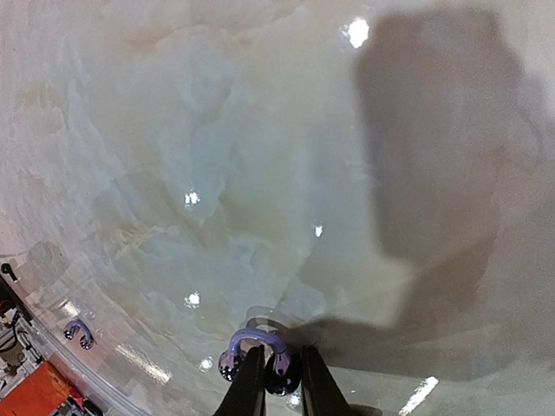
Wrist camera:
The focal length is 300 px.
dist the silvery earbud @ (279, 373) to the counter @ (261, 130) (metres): 0.075
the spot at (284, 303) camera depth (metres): 0.089
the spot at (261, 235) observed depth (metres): 0.081
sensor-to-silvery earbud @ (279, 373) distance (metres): 0.086
